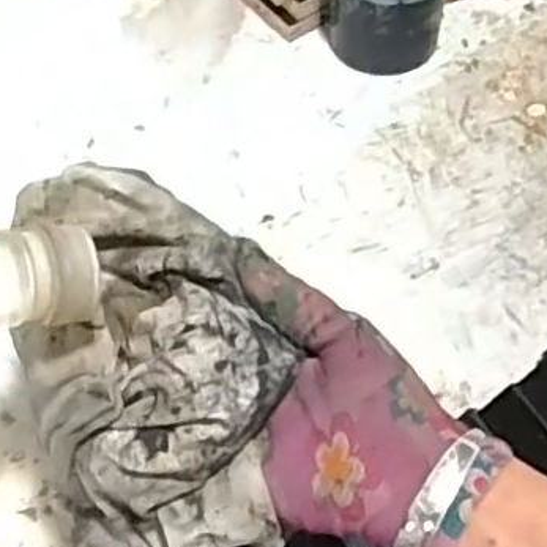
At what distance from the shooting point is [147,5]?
2.406 feet

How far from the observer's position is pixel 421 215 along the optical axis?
23.96 inches

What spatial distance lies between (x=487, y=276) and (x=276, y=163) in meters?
0.159

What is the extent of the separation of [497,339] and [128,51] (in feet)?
1.130

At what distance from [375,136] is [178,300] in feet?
0.978

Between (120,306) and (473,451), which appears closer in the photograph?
(473,451)

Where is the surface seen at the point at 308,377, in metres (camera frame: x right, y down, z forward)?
(0.014, 0.043, 0.389)

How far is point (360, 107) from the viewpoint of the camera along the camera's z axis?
663 millimetres

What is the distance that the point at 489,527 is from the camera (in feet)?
1.125

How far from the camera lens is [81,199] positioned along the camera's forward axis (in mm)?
400

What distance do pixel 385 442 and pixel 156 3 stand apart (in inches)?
19.04

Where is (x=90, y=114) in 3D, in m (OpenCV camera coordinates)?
(-0.131, -0.113, 0.669)

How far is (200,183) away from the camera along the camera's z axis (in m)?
0.631

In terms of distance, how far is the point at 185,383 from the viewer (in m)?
0.359

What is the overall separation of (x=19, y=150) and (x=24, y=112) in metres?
0.035

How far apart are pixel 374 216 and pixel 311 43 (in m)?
0.167

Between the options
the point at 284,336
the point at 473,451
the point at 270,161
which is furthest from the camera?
the point at 270,161

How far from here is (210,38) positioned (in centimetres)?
70.5

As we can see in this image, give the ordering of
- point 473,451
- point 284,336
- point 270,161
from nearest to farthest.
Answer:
point 473,451 → point 284,336 → point 270,161

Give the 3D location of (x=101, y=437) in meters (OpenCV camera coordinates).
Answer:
(-0.070, 0.067, 0.377)

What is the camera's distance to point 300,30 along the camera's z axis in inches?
27.63

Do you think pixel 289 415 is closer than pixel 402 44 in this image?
Yes

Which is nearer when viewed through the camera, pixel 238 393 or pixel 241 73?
pixel 238 393
